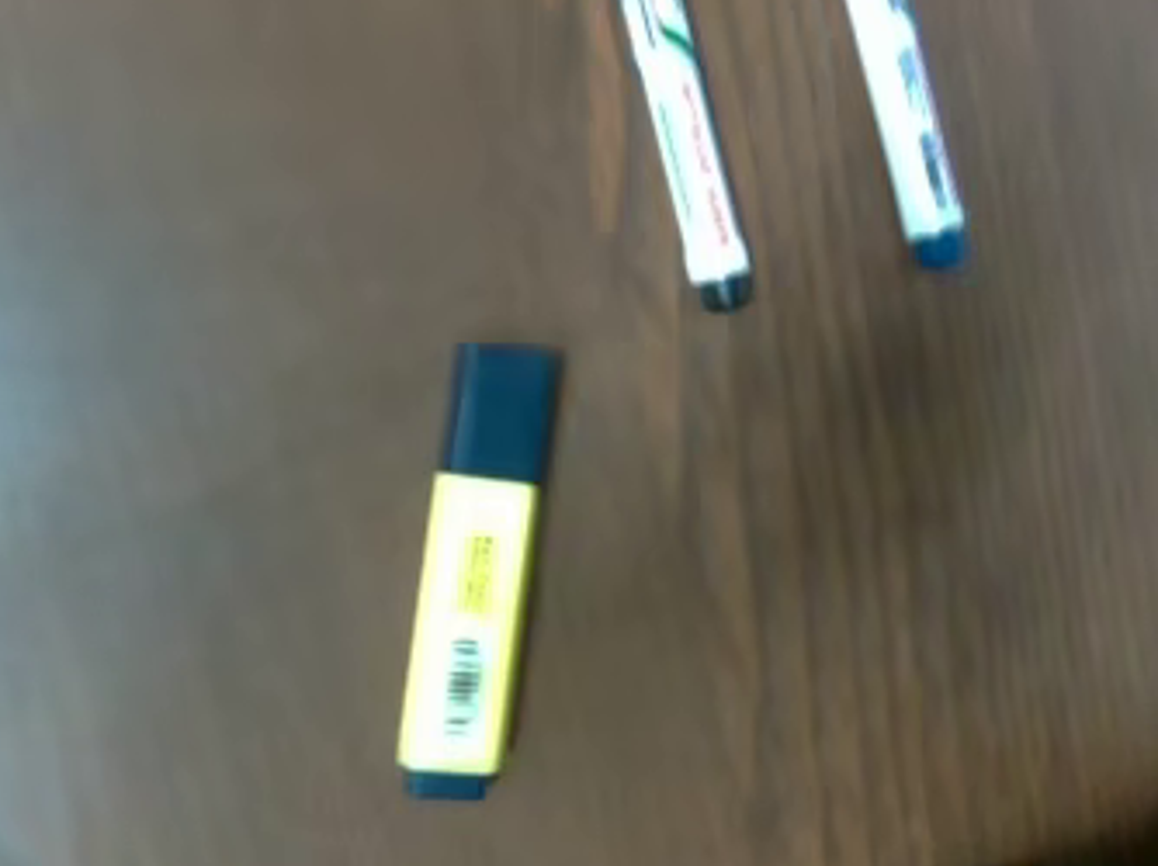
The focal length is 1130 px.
Operator: Mirror the photo across its vertical centre line. From the highlighter near (459, 701), which way is the white marker near (660, 32) now, left or right?
1) right
2) left
Robot: 2) left
Operator: If a cloth were dragged sideways across the view toward the right, which would be the final one it met, the highlighter near (459, 701) or the white marker near (660, 32)?
1) the white marker
2) the highlighter
Robot: 1) the white marker
